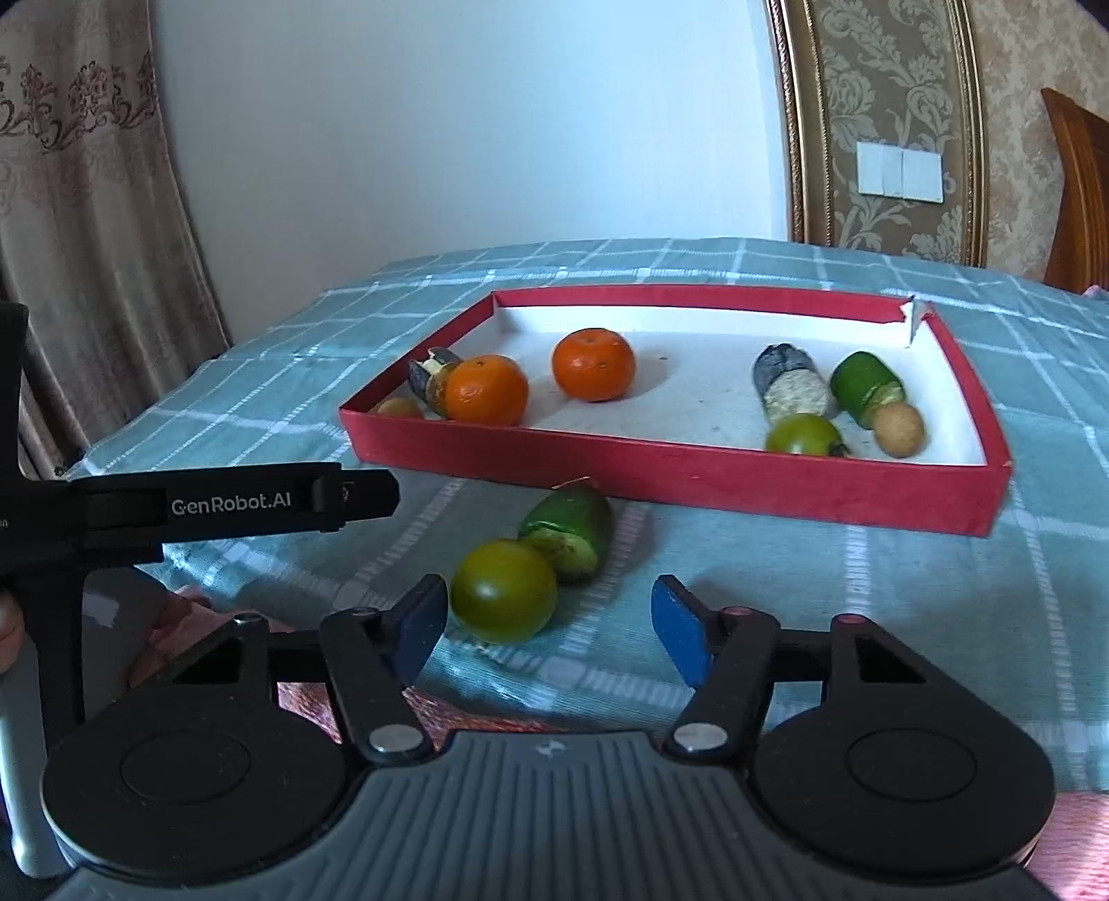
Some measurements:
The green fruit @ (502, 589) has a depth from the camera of 6 inches.
